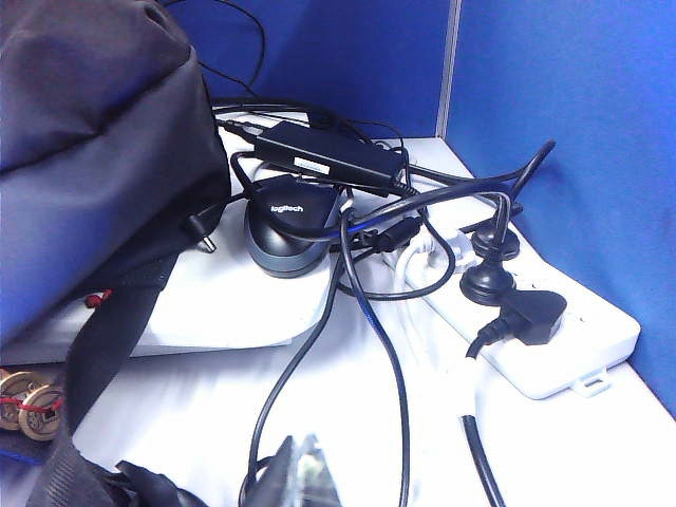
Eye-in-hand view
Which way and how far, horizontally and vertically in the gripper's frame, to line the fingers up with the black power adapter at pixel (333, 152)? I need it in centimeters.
left by 0.7 cm / down by 6.0 cm
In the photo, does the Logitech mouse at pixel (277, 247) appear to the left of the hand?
yes
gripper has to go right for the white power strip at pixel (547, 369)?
yes
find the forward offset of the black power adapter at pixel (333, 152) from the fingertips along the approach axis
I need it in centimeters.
33.0 cm
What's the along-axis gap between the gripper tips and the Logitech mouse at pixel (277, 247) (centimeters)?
18.7 cm
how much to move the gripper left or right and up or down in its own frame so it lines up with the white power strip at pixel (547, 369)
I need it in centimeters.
right by 13.1 cm / down by 13.6 cm
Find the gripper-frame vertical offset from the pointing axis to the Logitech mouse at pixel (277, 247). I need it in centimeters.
down by 6.8 cm
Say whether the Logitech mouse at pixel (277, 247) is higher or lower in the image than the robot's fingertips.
higher
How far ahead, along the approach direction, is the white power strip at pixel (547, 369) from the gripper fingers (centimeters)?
15.7 cm
